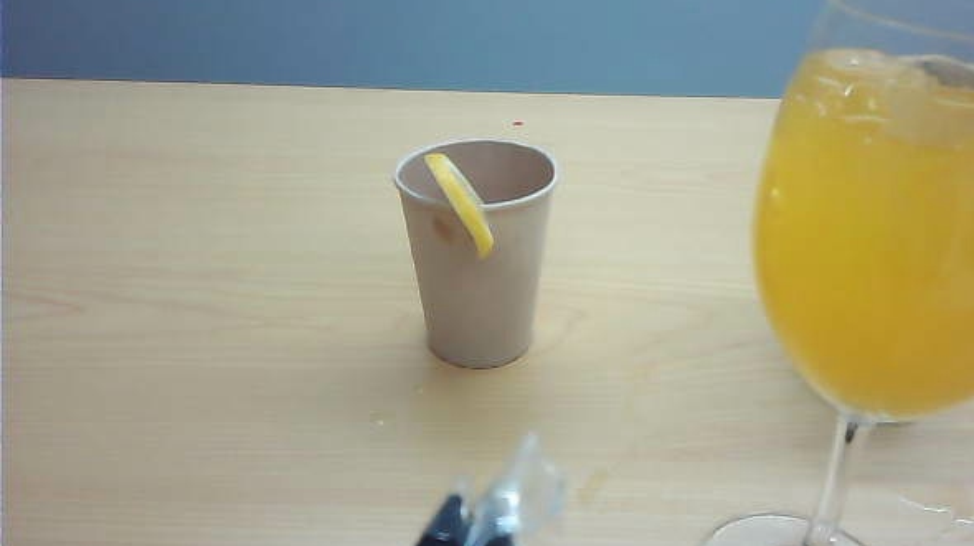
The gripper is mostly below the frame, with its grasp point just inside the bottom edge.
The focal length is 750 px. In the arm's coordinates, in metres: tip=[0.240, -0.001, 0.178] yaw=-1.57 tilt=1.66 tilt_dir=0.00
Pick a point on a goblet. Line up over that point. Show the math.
Goblet: at (900, 241)
Where the gripper would land: below the image
Gap right in the image ≈ 0.081 m
Gap up in the image ≈ 0.068 m
Image right, in the arm's axes = (cos(yaw), sin(yaw)) = (cos(-1.57), sin(-1.57)) = (0.001, -1.000)
Image up, in the arm's axes = (-sin(yaw), cos(yaw)) = (1.000, 0.001)
Move = gap right · image right + gap up · image up = 0.081 · (0.001, -1.000) + 0.068 · (1.000, 0.001) = (0.068, -0.081) m
New position = tip + move = (0.240, -0.001) + (0.068, -0.081) = (0.308, -0.082) m
Length of the move = √(0.068² + (-0.081)²) = 0.106 m
Lined up already (within 0.02 m)? 0.106 ≥ 0.02, so no
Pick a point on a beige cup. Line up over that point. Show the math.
Beige cup: at (479, 299)
Where the gripper would land: below the image
Gap right in the image ≈ -0.022 m
Gap up in the image ≈ 0.221 m
Image right, in the arm's axes = (cos(yaw), sin(yaw)) = (cos(-1.57), sin(-1.57)) = (0.001, -1.000)
Image up, in the arm's axes = (-sin(yaw), cos(yaw)) = (1.000, 0.001)
Move = gap right · image right + gap up · image up = -0.022 · (0.001, -1.000) + 0.221 · (1.000, 0.001) = (0.221, 0.022) m
New position = tip + move = (0.240, -0.001) + (0.221, 0.022) = (0.461, 0.021) m
Length of the move = √(0.221² + 0.022²) = 0.222 m
Lined up already (within 0.02 m)? 0.222 ≥ 0.02, so no
